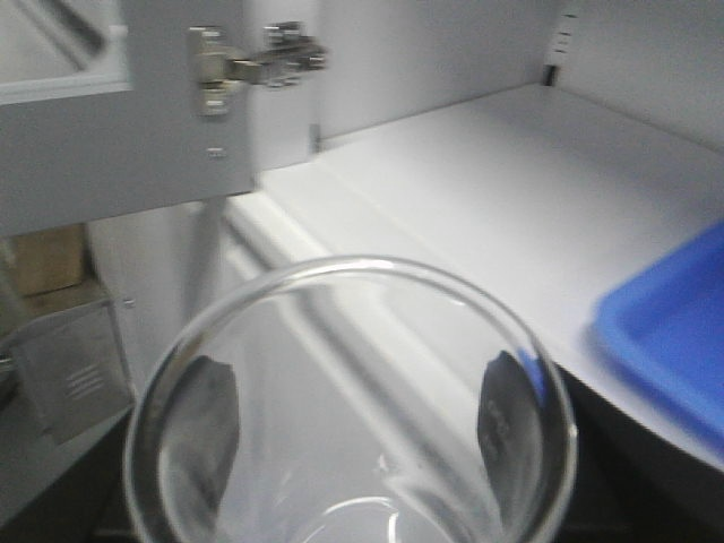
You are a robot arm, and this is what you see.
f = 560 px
Q: the camera and point 87,328 less than 2 m apart? (Y/N)
A: Y
Q: the camera and point 415,139 less than 0.91 m apart? (Y/N)
A: Y
Q: the camera and point 625,162 less than 0.2 m apart? (Y/N)
A: N
Q: the camera and point 444,122 less than 0.38 m apart? (Y/N)
A: N
Q: the camera and point 244,413 less than 0.064 m apart? (Y/N)
A: N
Q: the camera and point 312,476 less than 0.3 m apart? (Y/N)
A: Y
Q: Can you tell how far point 239,295 is from the camera?
A: 0.109 m
Q: Quick check: how far is point 625,162 from point 444,122?
A: 0.179 m
